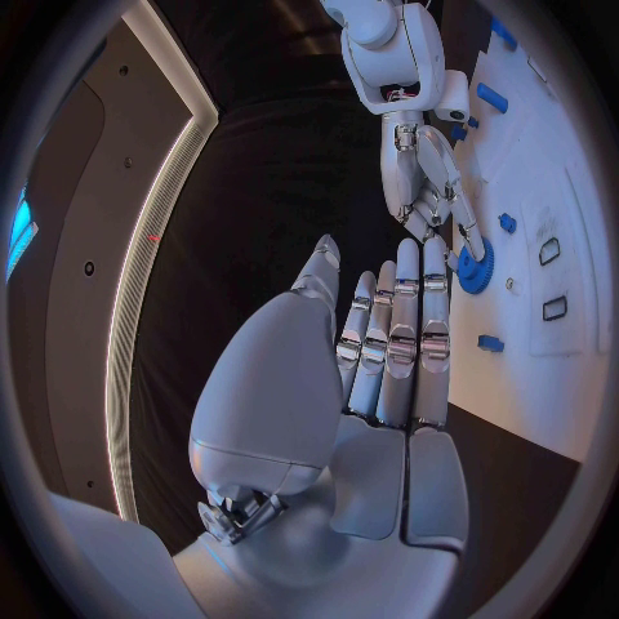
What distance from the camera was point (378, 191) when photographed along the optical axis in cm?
63.2

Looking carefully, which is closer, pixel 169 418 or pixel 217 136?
pixel 169 418

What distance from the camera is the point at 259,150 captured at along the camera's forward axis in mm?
833

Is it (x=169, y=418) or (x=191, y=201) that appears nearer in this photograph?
(x=169, y=418)

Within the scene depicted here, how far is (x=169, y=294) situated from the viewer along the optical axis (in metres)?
0.804

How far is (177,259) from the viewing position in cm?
83.4

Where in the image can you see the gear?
(475, 267)

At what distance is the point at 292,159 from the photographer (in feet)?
2.489

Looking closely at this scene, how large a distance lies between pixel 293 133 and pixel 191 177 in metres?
0.825

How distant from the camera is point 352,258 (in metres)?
0.607

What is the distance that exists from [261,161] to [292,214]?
401 mm

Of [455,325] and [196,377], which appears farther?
[196,377]

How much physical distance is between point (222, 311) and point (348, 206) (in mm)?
629

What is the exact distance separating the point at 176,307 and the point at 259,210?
609 millimetres

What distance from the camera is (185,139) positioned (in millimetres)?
925

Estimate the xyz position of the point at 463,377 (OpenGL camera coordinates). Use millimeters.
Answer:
(205, -74, -179)

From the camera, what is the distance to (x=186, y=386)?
26.90 inches

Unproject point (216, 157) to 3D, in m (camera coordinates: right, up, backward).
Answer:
(-0.686, 0.857, -0.945)
